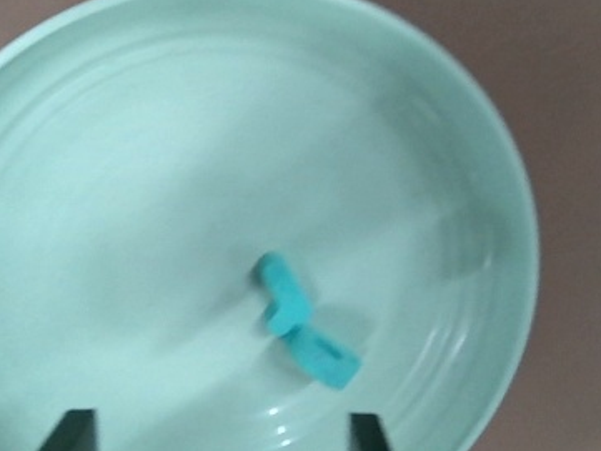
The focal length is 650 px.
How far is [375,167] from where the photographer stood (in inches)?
8.19

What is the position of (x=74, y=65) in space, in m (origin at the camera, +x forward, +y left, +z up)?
(0.171, 0.062, 0.044)

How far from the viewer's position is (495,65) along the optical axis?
0.697 feet

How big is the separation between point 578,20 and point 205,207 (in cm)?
13.7

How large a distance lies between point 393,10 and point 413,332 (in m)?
0.109

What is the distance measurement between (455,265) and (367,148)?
51mm

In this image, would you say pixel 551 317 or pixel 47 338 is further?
pixel 551 317

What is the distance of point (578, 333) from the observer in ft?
0.846

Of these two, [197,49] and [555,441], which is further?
[555,441]

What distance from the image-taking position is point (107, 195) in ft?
0.630

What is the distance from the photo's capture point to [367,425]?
5.74 inches

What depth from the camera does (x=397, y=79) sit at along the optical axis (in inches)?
7.47

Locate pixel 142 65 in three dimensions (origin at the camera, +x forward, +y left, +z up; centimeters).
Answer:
(17.9, 4.5, 4.5)

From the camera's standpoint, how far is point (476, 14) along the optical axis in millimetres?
205

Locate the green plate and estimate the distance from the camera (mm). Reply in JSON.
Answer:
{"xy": [34, 157], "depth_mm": 182}

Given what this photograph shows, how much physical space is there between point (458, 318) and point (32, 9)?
0.168 meters

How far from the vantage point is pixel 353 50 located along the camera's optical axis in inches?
7.28

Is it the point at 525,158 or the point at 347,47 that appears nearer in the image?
the point at 347,47
